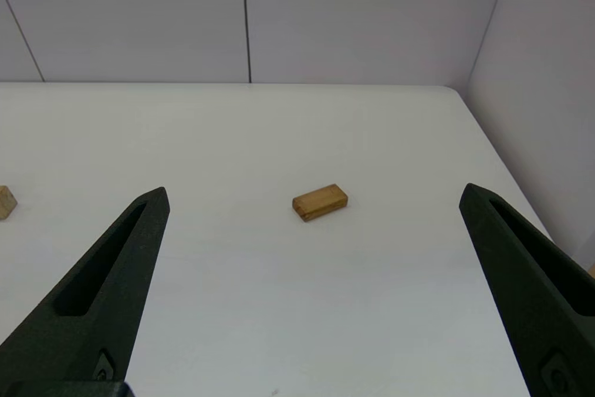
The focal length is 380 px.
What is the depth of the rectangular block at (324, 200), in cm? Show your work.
Physical span ≈ 6.4 cm
Edges: (294, 211), (345, 193)
Span in pixels = √((345 − 294)² + (211 − 193)²) = 54 px
Distance from the camera = focal length × physical span / span in pixels = 380 × 6.4 / 54 = 45.0 cm
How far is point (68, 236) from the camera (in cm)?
42.6
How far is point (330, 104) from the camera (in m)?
0.655
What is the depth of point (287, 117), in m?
0.622
